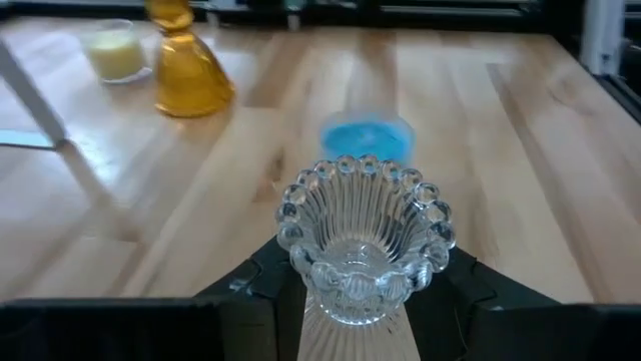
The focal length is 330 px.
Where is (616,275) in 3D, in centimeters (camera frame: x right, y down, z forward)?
(15.3, 4.8, 16.7)

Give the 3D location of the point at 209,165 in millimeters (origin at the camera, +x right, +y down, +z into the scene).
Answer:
(-81, -12, 232)

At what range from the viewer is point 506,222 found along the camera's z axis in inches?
7.61

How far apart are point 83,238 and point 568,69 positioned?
470 mm

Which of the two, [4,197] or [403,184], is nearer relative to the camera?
[403,184]

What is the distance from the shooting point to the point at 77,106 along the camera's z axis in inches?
11.49

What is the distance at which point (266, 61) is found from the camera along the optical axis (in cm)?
36.7

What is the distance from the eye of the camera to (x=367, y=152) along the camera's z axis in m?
0.18

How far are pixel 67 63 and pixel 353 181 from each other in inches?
16.45

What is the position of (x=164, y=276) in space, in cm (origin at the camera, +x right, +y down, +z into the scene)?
(-8.2, 4.8, 16.7)

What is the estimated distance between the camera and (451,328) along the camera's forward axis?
6.7 centimetres

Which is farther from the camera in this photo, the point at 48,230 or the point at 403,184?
the point at 48,230

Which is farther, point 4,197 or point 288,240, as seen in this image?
point 4,197

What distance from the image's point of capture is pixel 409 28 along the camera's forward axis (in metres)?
0.45

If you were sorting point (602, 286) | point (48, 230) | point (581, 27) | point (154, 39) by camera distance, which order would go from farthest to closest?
point (154, 39), point (581, 27), point (48, 230), point (602, 286)

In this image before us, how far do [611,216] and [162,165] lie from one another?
0.971 ft

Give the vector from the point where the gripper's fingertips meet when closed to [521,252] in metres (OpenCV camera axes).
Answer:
(0.099, 0.019, 0.068)

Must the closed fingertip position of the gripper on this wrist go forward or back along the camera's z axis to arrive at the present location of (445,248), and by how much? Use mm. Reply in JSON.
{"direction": "back", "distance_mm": 33}

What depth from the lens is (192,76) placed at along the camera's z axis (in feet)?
0.89

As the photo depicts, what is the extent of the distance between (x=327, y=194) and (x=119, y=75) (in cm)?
32.2

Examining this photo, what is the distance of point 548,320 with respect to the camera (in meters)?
0.04

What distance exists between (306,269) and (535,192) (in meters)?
0.20

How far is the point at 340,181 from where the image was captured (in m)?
0.10

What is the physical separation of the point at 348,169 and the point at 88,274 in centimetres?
15.7

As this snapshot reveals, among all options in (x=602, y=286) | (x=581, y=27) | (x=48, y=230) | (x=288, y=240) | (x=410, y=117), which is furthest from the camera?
(x=581, y=27)

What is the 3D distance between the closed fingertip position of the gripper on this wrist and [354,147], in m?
0.08

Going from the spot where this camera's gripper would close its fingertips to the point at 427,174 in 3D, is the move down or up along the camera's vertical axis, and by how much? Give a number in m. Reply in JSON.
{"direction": "up", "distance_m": 0.025}
